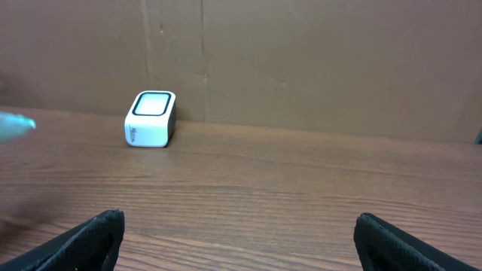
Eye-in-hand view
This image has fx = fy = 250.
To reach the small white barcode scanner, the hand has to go left.
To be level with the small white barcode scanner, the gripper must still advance 0.38 metres.
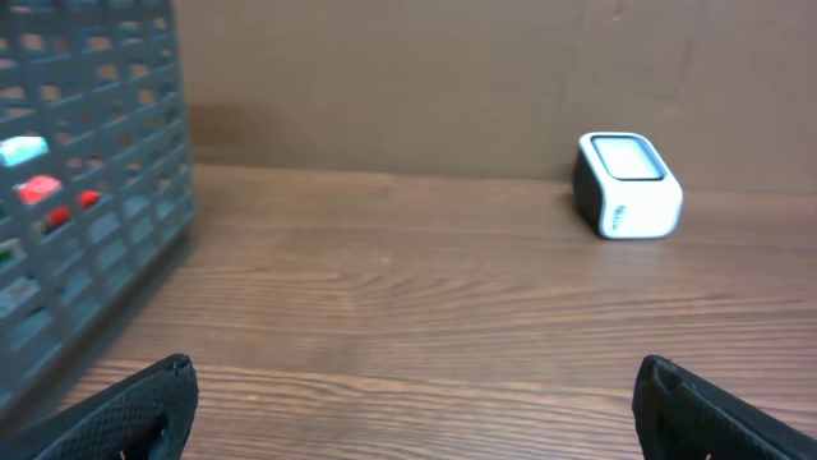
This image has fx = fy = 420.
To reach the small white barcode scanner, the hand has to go right.
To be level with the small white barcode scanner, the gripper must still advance 0.35 metres.
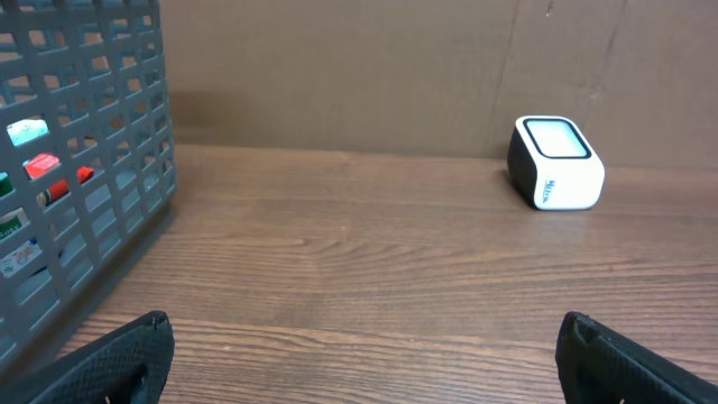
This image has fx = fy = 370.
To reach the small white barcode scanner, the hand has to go right.
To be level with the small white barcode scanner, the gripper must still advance 0.35 metres.
